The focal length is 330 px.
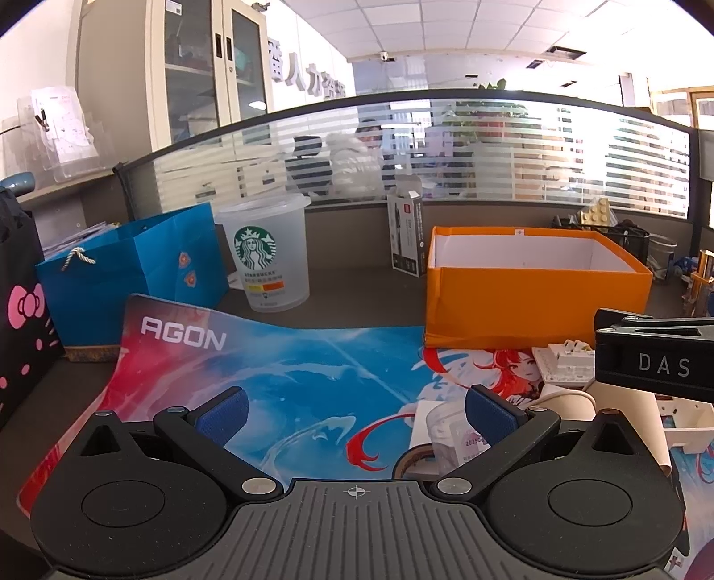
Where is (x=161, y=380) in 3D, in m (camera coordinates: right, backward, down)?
(-0.260, -0.378, 0.096)

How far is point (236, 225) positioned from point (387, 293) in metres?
0.264

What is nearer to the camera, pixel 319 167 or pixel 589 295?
pixel 589 295

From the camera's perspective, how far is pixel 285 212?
465 mm

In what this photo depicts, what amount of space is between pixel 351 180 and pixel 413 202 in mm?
152

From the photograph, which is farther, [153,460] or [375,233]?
[375,233]

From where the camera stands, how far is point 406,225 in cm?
57.3

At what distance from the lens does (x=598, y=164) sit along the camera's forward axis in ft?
1.569

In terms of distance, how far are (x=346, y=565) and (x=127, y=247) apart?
0.441 metres

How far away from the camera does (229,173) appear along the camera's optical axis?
66.7 cm

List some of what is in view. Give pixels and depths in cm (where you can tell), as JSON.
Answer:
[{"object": "open orange box", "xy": [531, 299], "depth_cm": 32.6}, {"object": "white wall socket plate", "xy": [563, 364], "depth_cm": 28.4}, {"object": "black Hello Kitty bag", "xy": [25, 312]}, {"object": "tape roll", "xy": [413, 462], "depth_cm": 23.9}, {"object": "blue gift bag", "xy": [134, 272], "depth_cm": 36.3}, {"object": "AGON mat", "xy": [250, 370], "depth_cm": 38.6}]

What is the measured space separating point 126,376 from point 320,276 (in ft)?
1.341

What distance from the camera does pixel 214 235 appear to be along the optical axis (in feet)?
1.947

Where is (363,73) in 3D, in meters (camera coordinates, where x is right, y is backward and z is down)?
(0.074, -4.079, -3.495)

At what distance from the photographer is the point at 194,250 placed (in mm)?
523

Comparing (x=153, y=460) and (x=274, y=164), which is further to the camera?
(x=274, y=164)

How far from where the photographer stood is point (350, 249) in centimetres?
67.1

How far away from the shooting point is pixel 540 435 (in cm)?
7.5
